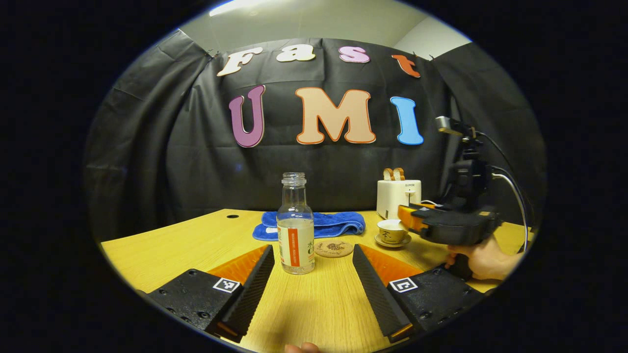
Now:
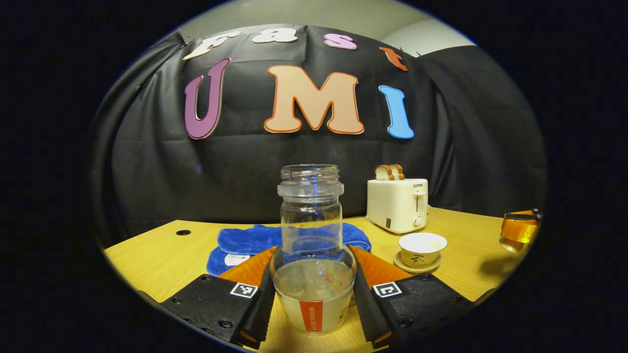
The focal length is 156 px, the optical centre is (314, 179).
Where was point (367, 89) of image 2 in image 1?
[379, 102]
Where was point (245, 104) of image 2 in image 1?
[280, 120]
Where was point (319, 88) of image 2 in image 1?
[337, 106]
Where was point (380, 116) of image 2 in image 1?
[391, 126]
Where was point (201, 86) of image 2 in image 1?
[244, 105]
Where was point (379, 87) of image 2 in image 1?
[391, 99]
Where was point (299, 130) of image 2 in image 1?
[322, 142]
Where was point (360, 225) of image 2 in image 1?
[368, 215]
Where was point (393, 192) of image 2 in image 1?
[390, 190]
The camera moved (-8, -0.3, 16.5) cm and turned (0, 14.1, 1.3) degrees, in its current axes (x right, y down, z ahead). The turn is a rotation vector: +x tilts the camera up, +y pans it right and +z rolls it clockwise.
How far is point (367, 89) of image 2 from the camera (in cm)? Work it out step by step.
Match in image 1: (379, 102)
Lens distortion: too large to triangulate
Depth ≈ 54.7 cm
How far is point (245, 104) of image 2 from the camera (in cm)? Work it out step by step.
Match in image 1: (280, 120)
Lens distortion: too large to triangulate
Depth ≈ 43.0 cm
